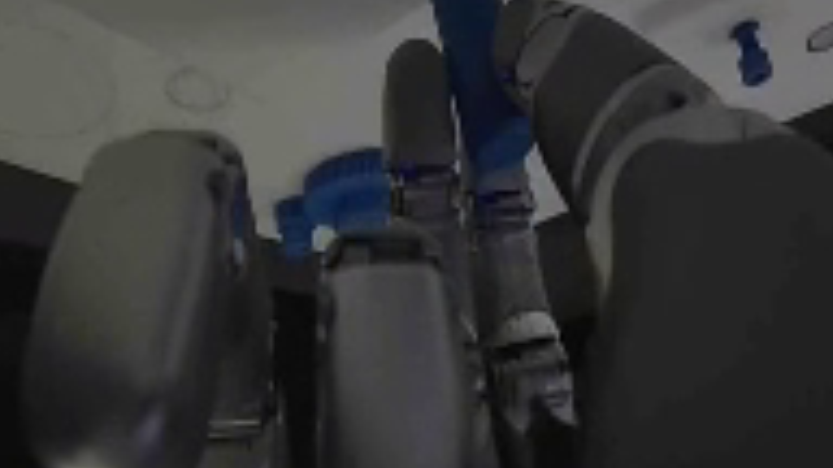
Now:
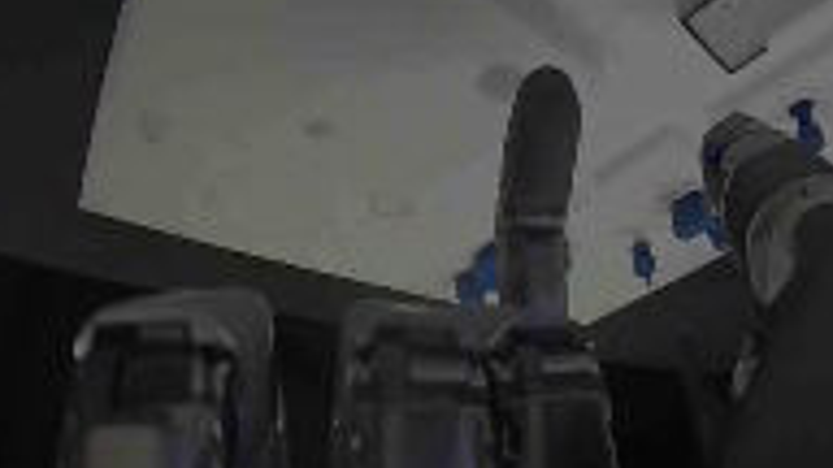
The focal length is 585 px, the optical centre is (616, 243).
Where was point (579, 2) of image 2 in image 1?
out of view
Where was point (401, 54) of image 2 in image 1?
out of view
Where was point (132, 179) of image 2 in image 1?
out of view
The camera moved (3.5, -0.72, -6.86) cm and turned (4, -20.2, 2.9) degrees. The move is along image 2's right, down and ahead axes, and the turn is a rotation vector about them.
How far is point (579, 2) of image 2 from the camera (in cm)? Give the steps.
Same point in image 1: out of view, so can't triangulate
Depth by eye ≈ 19.7 cm
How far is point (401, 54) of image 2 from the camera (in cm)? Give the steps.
Same point in image 1: out of view, so can't triangulate
Depth by eye ≈ 18.5 cm
